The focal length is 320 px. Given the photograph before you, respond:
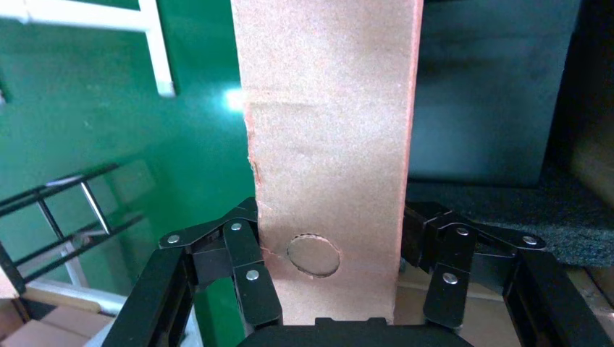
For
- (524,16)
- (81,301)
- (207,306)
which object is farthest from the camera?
(207,306)

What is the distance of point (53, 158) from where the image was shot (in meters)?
1.41

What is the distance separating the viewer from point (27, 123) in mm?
1362

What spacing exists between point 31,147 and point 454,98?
5.827 ft

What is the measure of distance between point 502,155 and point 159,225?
53.85 inches

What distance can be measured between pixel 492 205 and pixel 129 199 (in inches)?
55.88

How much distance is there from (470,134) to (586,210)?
0.14m

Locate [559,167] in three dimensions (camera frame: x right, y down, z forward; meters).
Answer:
(0.345, -0.014, 0.427)

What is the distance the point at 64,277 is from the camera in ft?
4.97

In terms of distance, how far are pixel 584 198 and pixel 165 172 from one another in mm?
1241

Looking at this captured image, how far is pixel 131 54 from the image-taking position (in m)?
1.04

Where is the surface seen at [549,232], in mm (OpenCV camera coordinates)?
(236, 54, 305)

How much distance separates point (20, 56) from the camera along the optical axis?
1199 millimetres

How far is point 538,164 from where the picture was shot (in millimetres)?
384

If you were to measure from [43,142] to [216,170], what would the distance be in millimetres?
878

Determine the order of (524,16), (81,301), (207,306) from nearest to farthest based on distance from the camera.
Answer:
(524,16) < (81,301) < (207,306)

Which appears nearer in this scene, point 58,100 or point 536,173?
point 536,173

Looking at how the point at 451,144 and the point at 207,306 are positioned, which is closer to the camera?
the point at 451,144

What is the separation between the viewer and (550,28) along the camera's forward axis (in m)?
0.33

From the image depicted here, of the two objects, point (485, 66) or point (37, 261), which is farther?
point (37, 261)

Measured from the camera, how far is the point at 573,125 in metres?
0.40

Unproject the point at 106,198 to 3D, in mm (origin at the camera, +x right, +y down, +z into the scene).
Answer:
(-917, 96, 1422)

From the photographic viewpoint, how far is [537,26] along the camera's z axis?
0.33m
